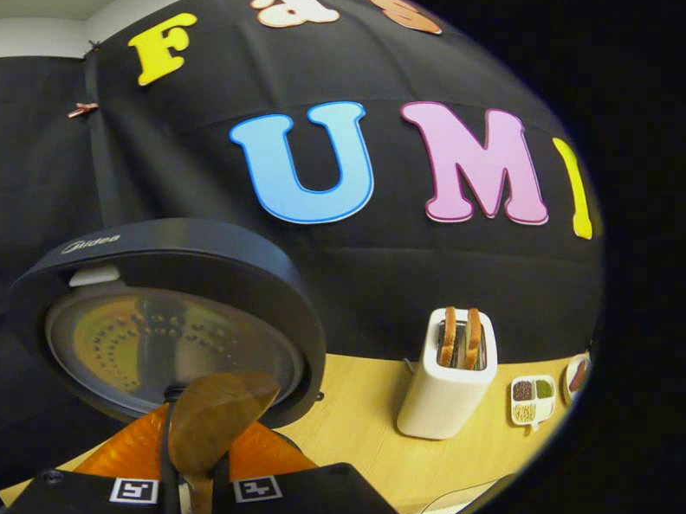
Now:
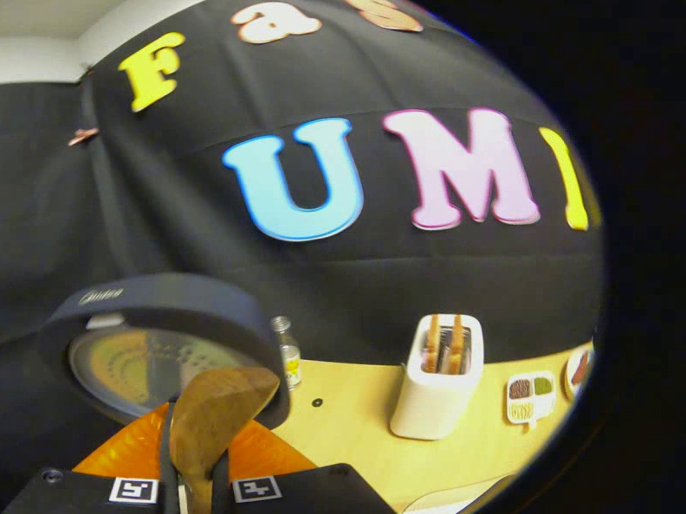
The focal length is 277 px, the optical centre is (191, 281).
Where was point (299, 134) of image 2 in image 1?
[311, 115]
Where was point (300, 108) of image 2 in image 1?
[314, 90]
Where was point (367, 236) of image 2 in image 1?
[377, 224]
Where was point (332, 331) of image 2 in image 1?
[334, 323]
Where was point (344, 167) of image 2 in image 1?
[357, 150]
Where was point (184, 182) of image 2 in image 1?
[187, 157]
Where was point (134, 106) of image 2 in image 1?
[140, 80]
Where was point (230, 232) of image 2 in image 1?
[232, 211]
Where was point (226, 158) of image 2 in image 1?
[233, 134]
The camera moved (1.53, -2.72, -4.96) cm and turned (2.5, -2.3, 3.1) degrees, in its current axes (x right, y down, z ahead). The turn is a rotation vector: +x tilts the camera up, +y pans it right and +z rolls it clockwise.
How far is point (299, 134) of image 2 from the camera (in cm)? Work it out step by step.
Same point in image 1: (311, 115)
Lens distortion: too large to triangulate
Estimated depth ≈ 53.5 cm
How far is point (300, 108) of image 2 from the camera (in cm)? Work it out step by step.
Same point in image 1: (314, 90)
Lens distortion: too large to triangulate
Estimated depth ≈ 49.9 cm
